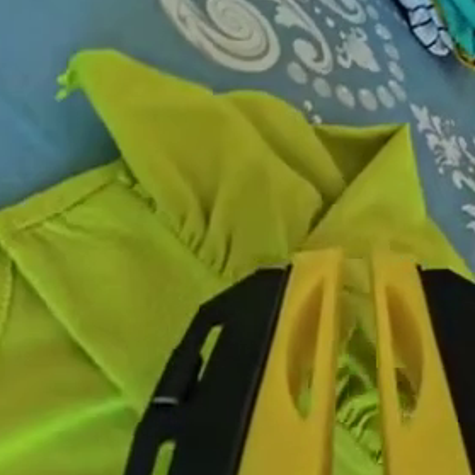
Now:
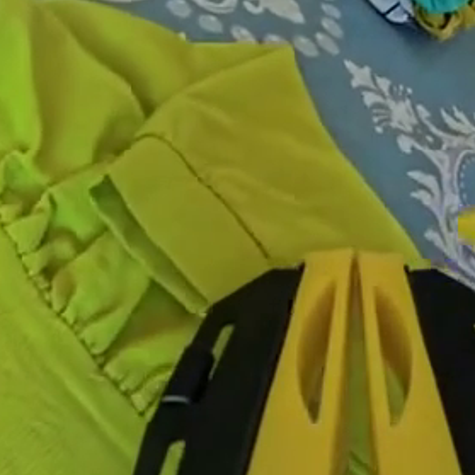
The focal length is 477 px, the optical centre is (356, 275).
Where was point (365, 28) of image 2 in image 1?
[415, 64]
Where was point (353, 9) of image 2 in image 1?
[404, 44]
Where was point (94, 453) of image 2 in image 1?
[343, 469]
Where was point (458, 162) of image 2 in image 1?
out of view
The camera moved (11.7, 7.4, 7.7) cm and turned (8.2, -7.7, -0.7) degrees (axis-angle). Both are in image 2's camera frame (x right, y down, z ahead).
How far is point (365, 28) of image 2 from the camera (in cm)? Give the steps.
In image 1: (415, 64)
Lens distortion: too large to triangulate
Depth ≈ 39.0 cm
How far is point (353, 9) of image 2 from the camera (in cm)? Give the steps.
In image 1: (404, 44)
Lens distortion: too large to triangulate
Depth ≈ 39.3 cm
